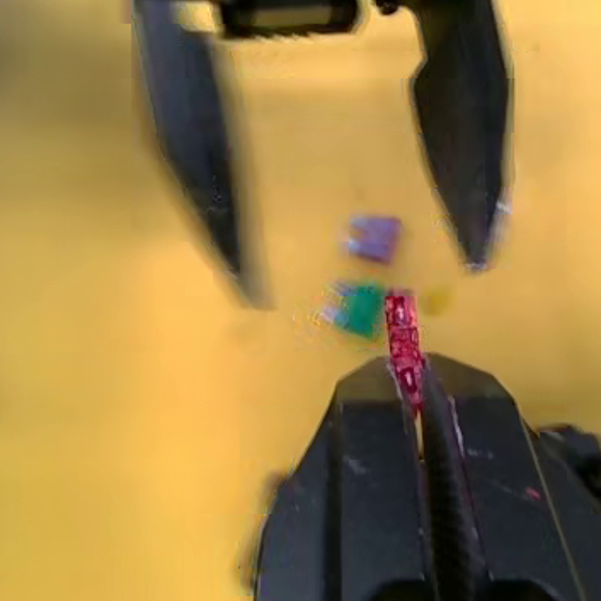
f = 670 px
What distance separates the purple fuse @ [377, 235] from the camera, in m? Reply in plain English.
The camera is separated from the purple fuse @ [377, 235] by 0.24 m.
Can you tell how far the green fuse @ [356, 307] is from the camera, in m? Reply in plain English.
The range from the camera to the green fuse @ [356, 307] is 0.23 m.
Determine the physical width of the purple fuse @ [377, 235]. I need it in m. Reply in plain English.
The true width of the purple fuse @ [377, 235] is 0.02 m.
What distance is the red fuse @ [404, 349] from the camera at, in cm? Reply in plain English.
The red fuse @ [404, 349] has a depth from the camera of 9 cm.
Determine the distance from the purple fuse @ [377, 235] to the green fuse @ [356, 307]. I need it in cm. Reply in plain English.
From the purple fuse @ [377, 235] to the green fuse @ [356, 307] it is 3 cm.
